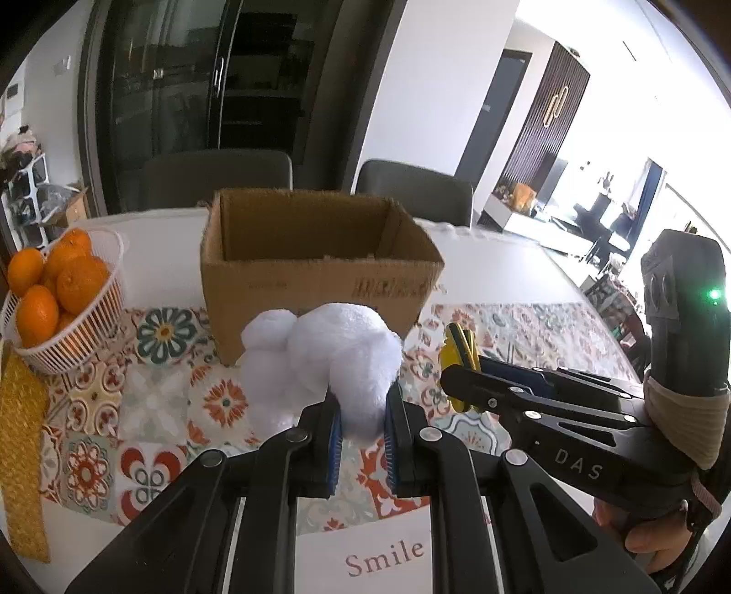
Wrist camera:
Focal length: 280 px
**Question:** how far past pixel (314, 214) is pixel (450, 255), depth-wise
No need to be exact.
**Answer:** 10 inches.

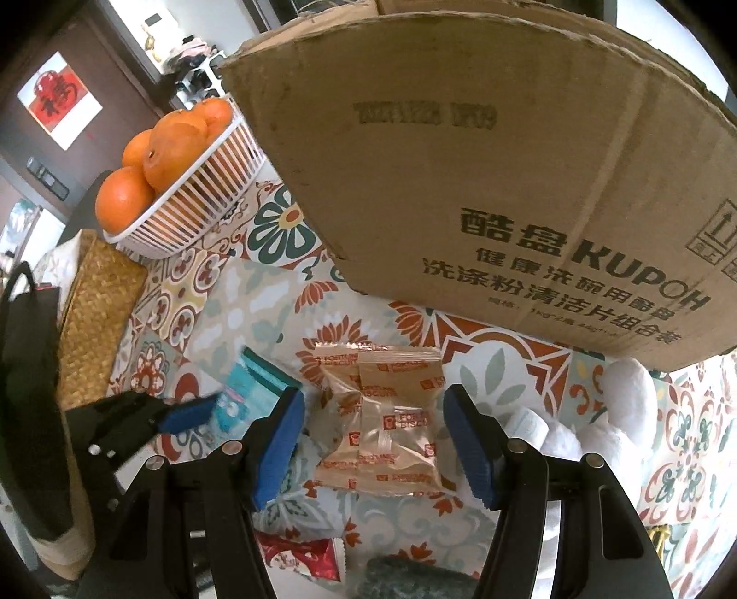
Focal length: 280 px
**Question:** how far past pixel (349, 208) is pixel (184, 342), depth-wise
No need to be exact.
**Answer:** 5 inches.

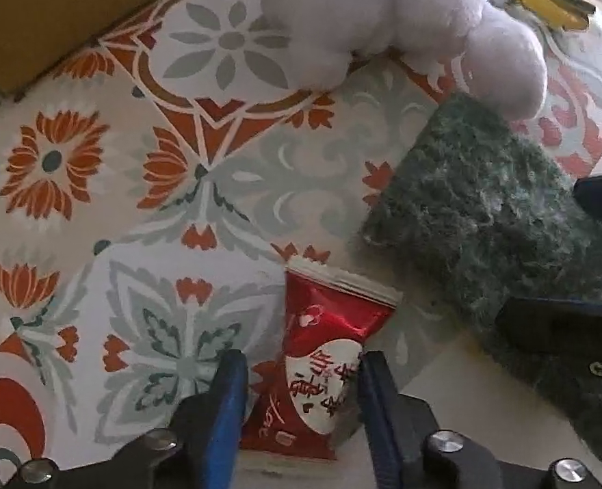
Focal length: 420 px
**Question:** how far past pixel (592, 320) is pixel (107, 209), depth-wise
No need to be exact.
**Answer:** 2 inches.

